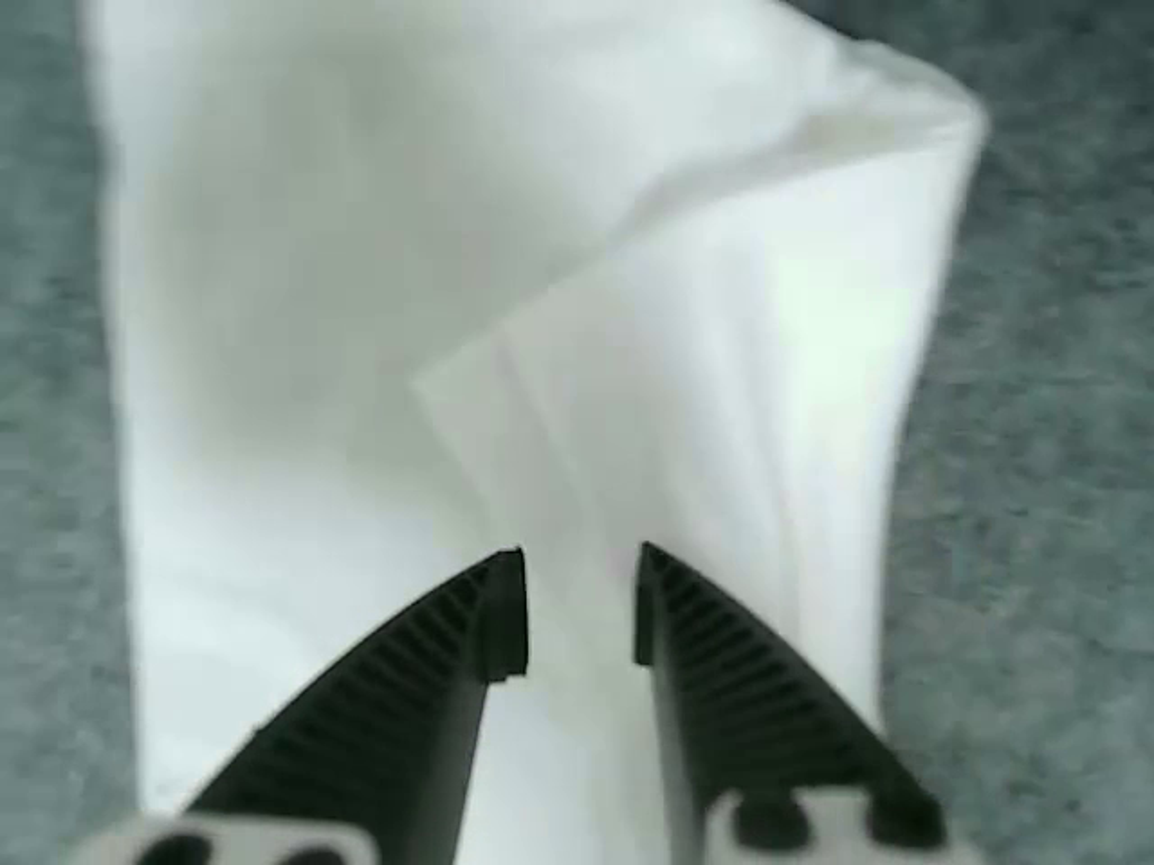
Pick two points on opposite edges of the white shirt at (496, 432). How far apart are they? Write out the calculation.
Actual size ≈ 14.8 cm
Opposite edges: (119, 432), (897, 432)
Apparent size = 897 - 119 = 778 px
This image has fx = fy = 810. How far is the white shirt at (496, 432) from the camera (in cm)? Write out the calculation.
Depth = focal length · actual size / apparent size = 810 · 14.8 / 778 = 15.4 cm
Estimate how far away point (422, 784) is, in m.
0.085
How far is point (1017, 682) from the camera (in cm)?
15.3
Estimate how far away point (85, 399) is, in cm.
16.1
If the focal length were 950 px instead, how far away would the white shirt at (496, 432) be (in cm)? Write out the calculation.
Depth = focal length · actual size / apparent size = 950 · 14.8 / 778 = 18.1 cm
